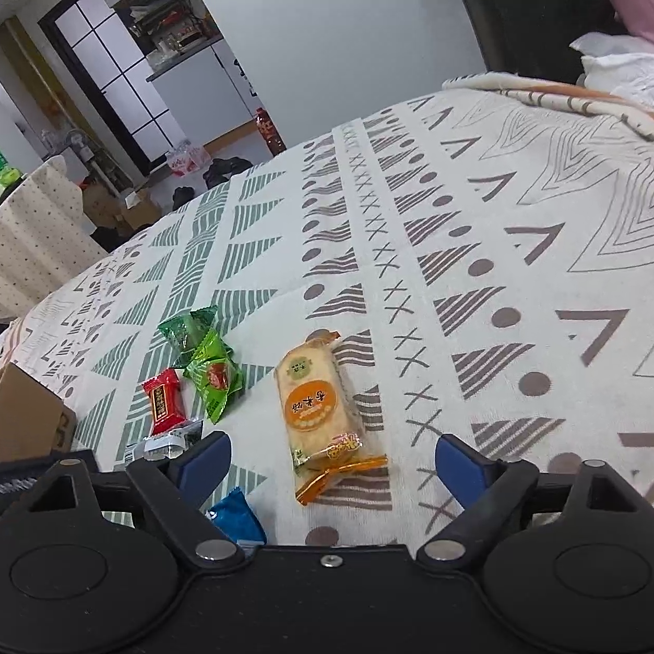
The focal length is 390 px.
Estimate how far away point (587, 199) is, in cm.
21.5
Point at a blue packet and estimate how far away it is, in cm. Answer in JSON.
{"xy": [232, 514], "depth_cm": 17.3}
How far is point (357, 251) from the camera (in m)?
0.307
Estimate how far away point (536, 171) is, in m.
0.260
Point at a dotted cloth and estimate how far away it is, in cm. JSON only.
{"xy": [32, 246], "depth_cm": 75.4}
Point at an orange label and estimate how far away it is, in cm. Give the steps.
Location: (313, 401)
Opposite edges: (289, 425), (330, 383)
Apparent span = √((330 − 289)² + (425 − 383)²) = 59 px
Physical span ≈ 3.1 cm
Depth = focal length × physical span / apparent span = 390 × 3.1 / 59 = 20.5 cm
